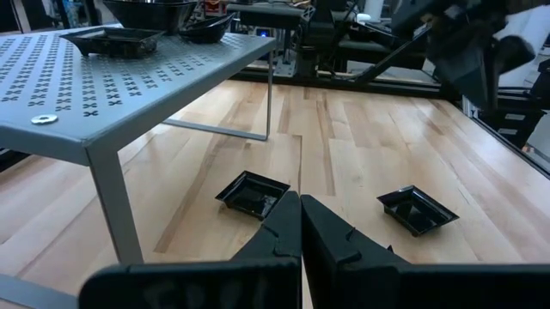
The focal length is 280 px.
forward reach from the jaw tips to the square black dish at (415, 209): 7 in
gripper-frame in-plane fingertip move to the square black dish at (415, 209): right: 6 in and down: 4 in
